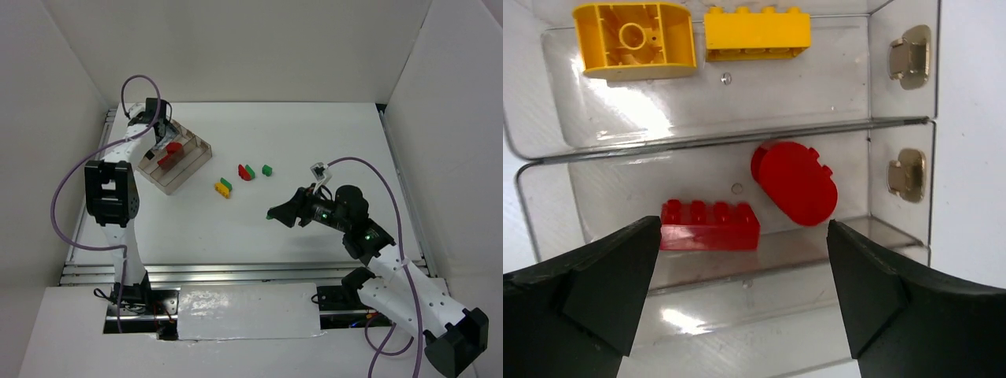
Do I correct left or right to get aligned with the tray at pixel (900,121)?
right
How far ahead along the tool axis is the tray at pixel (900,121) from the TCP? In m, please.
0.067 m
